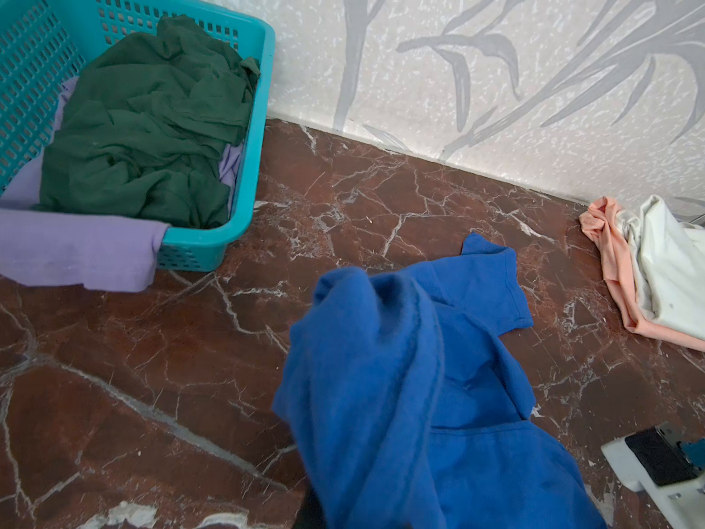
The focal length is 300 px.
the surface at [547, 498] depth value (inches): 9.7
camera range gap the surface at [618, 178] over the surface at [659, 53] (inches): 6.4
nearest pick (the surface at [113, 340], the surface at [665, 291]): surface at [113, 340]
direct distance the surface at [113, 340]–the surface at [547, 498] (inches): 15.5
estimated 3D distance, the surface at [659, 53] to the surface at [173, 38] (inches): 25.6
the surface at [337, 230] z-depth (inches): 15.4
